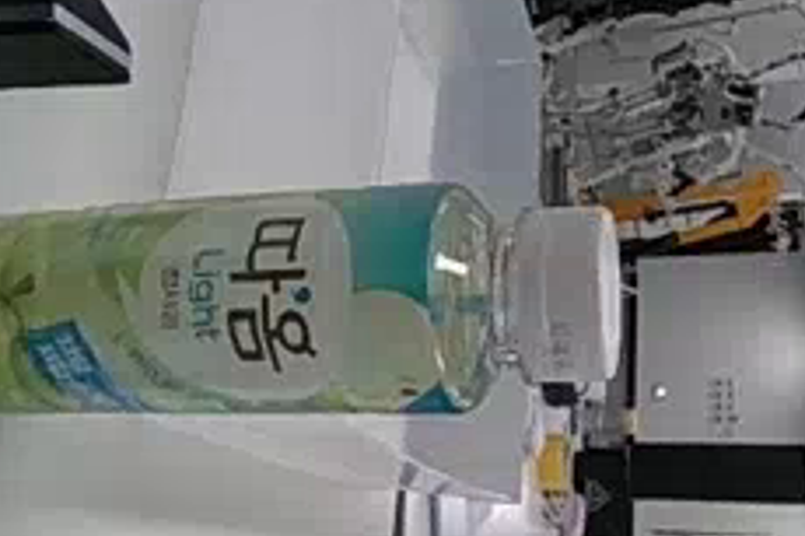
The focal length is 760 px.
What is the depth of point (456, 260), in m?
0.161
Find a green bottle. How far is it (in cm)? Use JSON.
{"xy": [201, 306], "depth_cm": 16.7}
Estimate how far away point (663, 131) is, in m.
4.229
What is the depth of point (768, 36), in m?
5.659
